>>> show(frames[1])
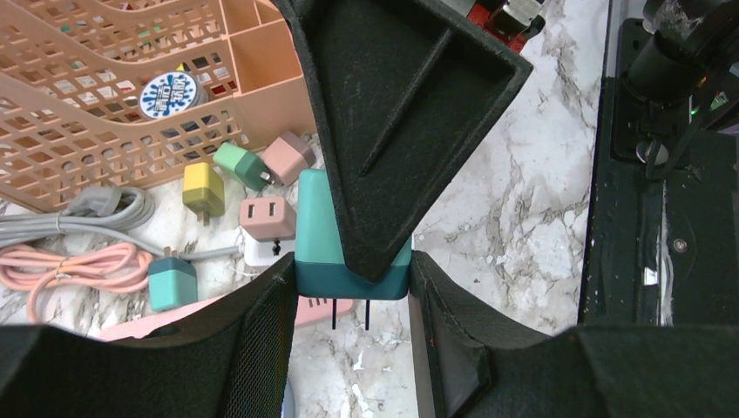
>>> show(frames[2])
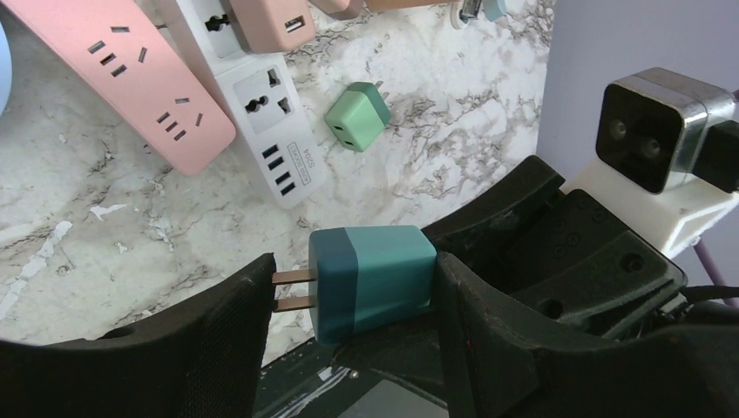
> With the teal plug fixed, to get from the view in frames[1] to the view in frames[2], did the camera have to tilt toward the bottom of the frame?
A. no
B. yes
B
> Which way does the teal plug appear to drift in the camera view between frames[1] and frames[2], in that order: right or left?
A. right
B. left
A
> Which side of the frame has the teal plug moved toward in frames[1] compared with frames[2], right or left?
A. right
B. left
B
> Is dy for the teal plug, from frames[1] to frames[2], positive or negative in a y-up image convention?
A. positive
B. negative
A
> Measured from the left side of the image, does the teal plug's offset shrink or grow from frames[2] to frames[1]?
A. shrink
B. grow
A
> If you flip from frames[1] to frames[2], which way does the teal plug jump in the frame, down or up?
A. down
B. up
B
